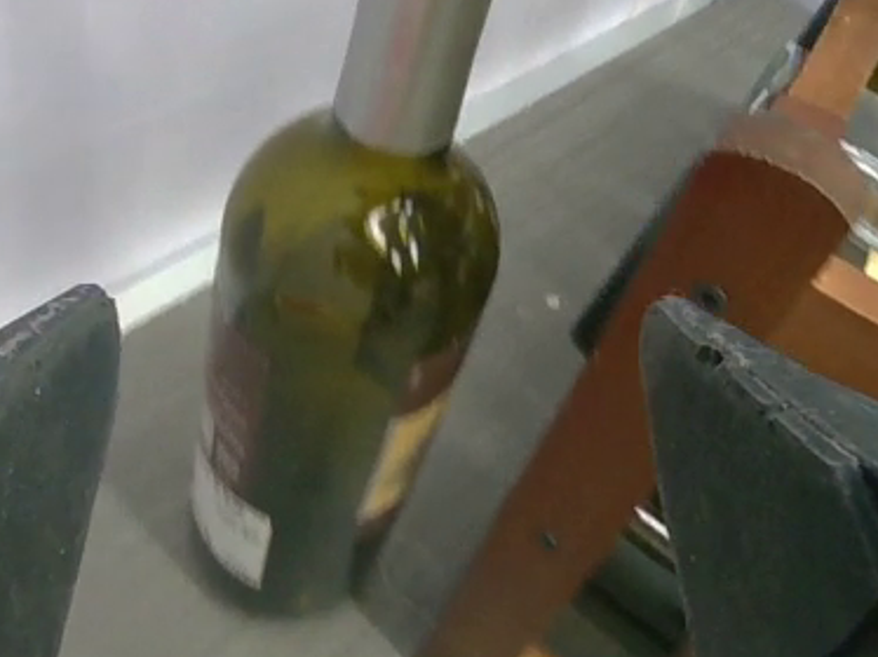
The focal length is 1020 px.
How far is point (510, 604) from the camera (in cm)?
31.4
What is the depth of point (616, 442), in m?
0.247
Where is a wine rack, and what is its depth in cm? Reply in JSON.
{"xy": [771, 202], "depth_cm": 18.6}
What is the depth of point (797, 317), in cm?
19.6
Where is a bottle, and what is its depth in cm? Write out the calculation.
Location: (355, 268)
Edges: (243, 169), (496, 264)
Size in pixels = sqrt((496 - 243)^2 + (264 - 169)^2) = 270 px
True size: about 6.9 cm
Depth = focal length * true size / size in pixels = 1020 * 6.9 / 270 = 26.1 cm
